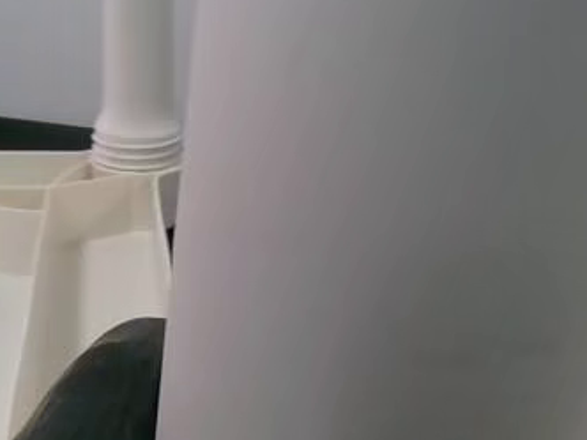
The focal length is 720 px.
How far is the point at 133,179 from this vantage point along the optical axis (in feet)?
1.280

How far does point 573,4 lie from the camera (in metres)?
0.049

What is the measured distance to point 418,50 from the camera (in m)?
0.050

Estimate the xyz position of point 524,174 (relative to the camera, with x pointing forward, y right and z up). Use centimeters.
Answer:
(5.2, 1.6, 0.3)

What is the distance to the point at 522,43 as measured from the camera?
0.161 feet

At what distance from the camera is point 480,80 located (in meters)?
0.050

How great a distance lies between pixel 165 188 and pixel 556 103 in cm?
36.1

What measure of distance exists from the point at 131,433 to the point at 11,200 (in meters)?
0.328

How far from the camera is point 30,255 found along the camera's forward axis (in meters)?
0.350

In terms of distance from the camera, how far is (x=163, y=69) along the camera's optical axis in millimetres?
387

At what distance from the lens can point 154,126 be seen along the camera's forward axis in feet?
1.289

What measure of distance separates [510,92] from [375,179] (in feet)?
0.035

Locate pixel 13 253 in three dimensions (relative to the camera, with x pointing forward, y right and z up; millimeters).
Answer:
(351, -142, -17)

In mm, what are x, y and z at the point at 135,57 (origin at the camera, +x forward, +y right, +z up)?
(374, -83, 84)

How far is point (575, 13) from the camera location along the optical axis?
49mm

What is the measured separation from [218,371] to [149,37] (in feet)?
1.133
